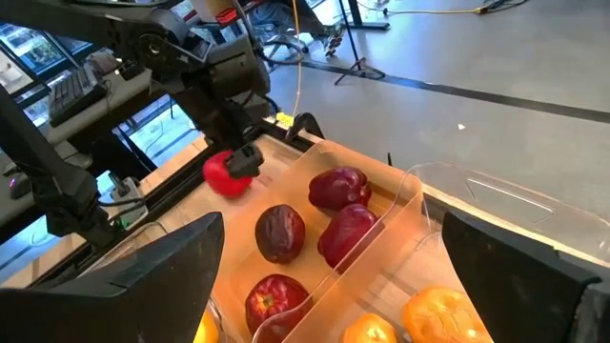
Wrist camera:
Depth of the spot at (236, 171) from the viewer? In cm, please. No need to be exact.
~45 centimetres
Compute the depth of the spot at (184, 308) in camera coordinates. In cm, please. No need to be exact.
~8 centimetres
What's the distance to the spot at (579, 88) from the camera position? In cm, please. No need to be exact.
~162 centimetres
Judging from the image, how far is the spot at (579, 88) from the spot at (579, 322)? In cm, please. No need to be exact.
~213 centimetres
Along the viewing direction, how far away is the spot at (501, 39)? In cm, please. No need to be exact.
~220 centimetres
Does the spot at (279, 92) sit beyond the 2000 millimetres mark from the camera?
Yep
